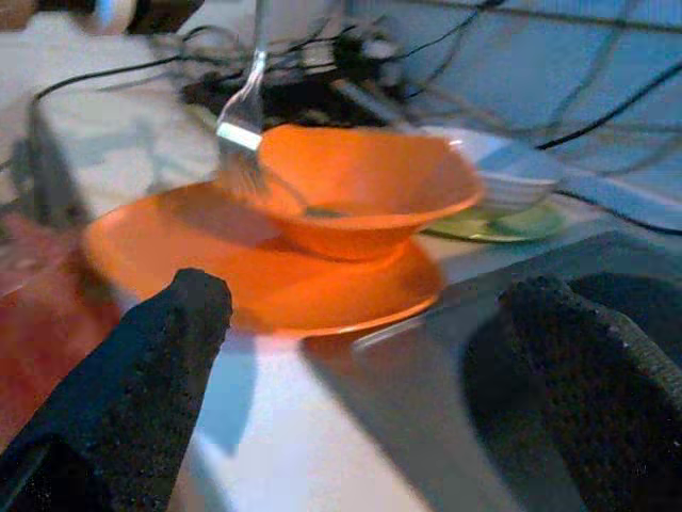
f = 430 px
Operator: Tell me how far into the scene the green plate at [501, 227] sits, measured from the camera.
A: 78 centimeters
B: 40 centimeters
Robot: B
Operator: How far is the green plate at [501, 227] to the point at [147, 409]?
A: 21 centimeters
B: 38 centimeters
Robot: B
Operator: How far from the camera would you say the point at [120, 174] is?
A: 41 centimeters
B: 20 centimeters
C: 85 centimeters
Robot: A
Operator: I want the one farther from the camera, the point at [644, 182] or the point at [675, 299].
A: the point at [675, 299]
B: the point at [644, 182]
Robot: B
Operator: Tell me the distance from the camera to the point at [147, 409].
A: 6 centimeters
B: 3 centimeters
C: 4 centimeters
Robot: A
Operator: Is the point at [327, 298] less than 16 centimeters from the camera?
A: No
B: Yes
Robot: A
